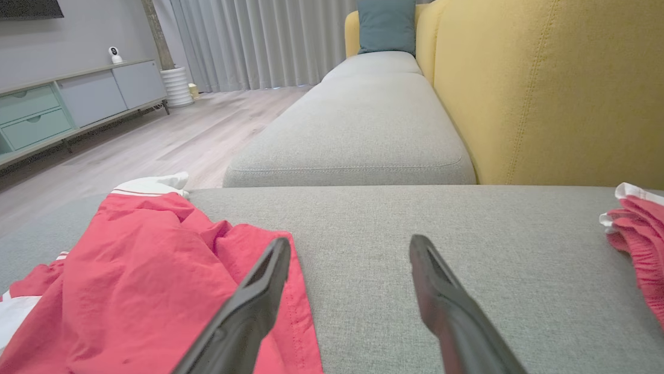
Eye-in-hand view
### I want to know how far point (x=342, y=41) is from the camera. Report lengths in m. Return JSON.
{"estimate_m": 3.52}

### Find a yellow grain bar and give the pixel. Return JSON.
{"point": null}

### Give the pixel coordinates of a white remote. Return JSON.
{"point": null}

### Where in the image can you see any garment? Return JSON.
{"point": [141, 294]}

